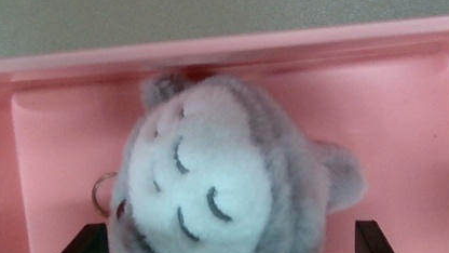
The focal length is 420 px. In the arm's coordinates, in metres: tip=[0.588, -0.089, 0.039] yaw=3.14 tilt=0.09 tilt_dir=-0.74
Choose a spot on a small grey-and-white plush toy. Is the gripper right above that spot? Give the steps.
Small grey-and-white plush toy: at (225, 194)
Where the gripper would land: (231, 229)
Error right in the picture: about 0.002 m
Error up in the picture: about 0.024 m
Picture right, in the arm's axes = (cos(yaw), sin(yaw)) = (cos(3.14), sin(3.14)) = (-1.000, 0.002)
Picture up, in the arm's axes = (-sin(yaw), cos(yaw)) = (-0.002, -1.000)
Move = error right * picture right + error up * picture up = 0.002 * (-1.000, 0.002) + 0.024 * (-0.002, -1.000) = (-0.002, -0.024) m
Goal = tip + move = (0.588, -0.089) + (-0.002, -0.024) = (0.586, -0.113) m
Distance to move = sqrt((-0.002)^2 + (-0.024)^2) = 0.024 m
Lined up (within 0.02 m)? 0.024 >= 0.02, so no
